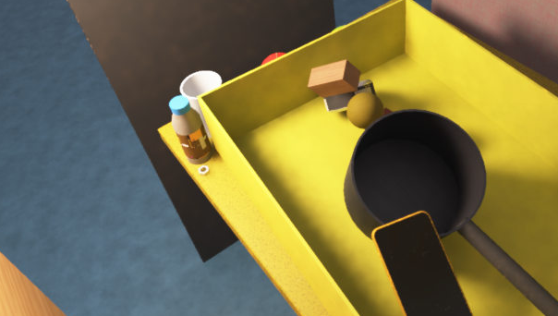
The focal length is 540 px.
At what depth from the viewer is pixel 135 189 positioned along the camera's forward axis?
200.3 cm

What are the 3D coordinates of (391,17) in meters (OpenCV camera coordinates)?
(0.194, -0.243, 0.927)

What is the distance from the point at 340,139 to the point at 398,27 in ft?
0.787

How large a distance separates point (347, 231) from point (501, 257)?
0.217m

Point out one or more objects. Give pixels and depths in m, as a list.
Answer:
- ball (364, 109): 0.800 m
- phone (424, 283): 0.622 m
- pot (438, 184): 0.759 m
- bottle (190, 131): 0.846 m

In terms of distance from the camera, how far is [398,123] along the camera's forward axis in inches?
28.73

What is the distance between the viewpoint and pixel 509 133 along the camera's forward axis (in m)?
0.838

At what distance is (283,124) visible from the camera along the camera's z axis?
36.65 inches

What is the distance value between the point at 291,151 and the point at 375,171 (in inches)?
6.73

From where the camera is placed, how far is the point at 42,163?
2.176 m

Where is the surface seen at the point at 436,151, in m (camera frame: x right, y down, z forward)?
(0.227, -0.010, 0.771)

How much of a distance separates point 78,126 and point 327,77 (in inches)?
67.97

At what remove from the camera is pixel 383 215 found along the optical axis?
0.742 metres

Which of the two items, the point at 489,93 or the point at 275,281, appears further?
the point at 489,93

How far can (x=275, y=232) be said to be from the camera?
0.772 meters

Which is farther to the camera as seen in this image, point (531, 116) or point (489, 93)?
point (489, 93)

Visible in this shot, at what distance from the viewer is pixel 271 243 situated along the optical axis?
2.559ft
